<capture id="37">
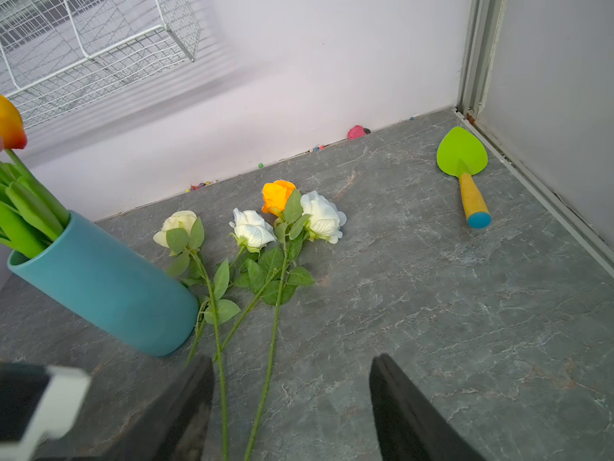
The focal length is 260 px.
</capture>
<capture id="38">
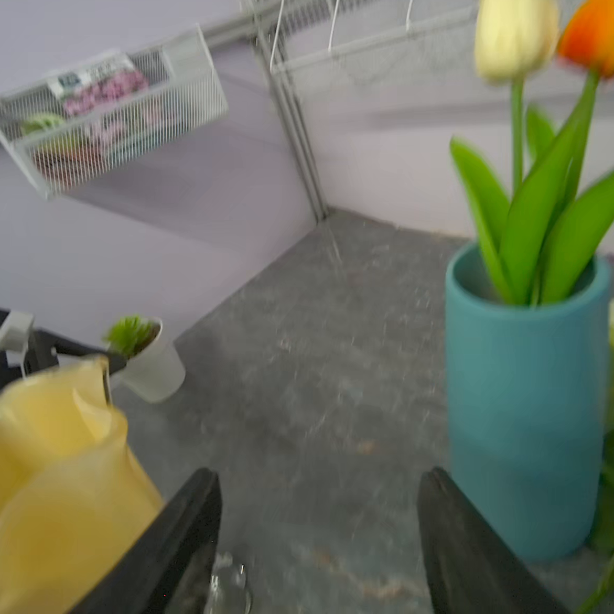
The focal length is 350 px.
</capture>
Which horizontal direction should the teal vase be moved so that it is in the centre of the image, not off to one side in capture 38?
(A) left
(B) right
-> (A) left
